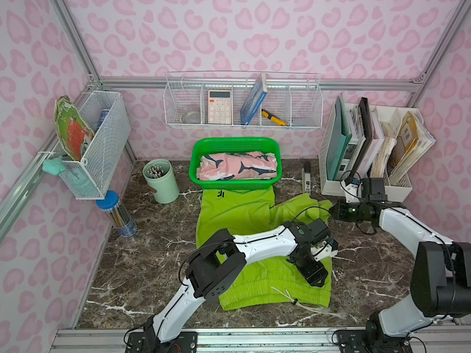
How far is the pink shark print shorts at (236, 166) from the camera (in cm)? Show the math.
True size ≈ 10.5 cm
Endpoints: (236, 152), (237, 179)
Size in the image = √((237 − 236)² + (179 − 152)²) = 27 px
Focal length ≈ 260 px
Distance = focal length × true size / size in the image = 260 × 10.5 / 27 = 101.1 cm
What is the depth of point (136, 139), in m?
1.19
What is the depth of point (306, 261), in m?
0.76
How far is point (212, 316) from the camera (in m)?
0.81
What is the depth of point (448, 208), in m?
0.89
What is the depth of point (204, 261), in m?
0.56
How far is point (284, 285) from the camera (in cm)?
84.7
